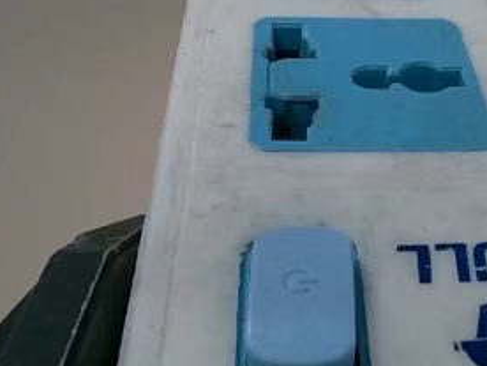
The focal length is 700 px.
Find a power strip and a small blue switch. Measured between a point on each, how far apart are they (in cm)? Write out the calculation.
Power strip: pixel (394, 333), depth ~ 6.5 cm
Small blue switch: pixel (299, 292), depth ~ 6.4 cm
Offset in the image plane ~ 1.0 cm
Depth offset = 6.5 - 6.4 = 0.1 cm
Distance = sqrt(offset in the image plane**2 + depth offset**2) = sqrt(1.0**2 + 0.1**2) = 1.0 cm
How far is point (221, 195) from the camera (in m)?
0.076
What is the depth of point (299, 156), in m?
0.080
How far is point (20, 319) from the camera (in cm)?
6.4
